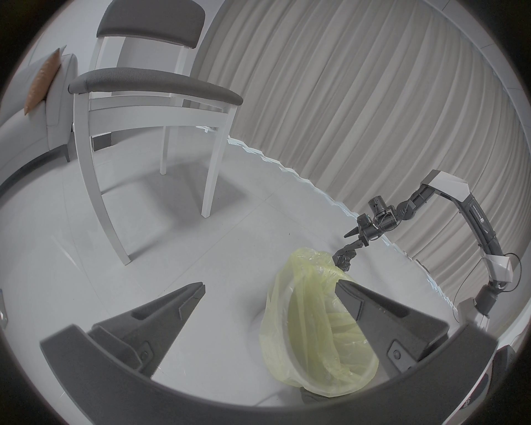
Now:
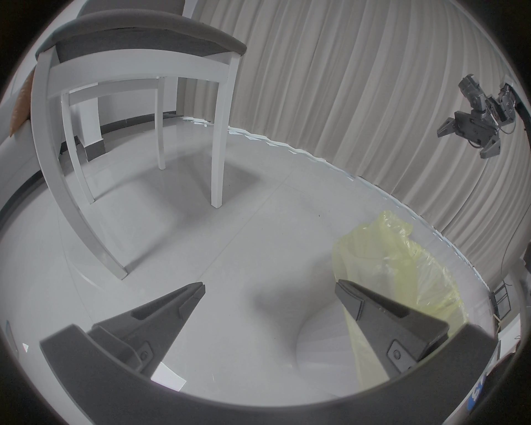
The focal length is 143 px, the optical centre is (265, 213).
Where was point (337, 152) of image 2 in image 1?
[321, 176]
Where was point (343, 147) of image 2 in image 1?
[328, 172]
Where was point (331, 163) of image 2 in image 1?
[315, 185]
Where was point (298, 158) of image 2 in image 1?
[285, 178]
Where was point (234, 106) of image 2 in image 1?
[236, 118]
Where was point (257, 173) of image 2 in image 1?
[244, 189]
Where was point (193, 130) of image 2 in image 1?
[193, 136]
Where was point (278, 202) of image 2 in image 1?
[256, 219]
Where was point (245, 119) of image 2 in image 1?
[244, 133]
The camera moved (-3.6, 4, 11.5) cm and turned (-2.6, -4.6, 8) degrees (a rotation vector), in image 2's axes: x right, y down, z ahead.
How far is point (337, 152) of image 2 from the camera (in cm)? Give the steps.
Match in image 1: (321, 176)
Lens distortion: too large to triangulate
Depth by eye ≈ 106.6 cm
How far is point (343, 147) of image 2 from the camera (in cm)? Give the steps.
Match in image 1: (328, 172)
Lens distortion: too large to triangulate
Depth by eye ≈ 102.9 cm
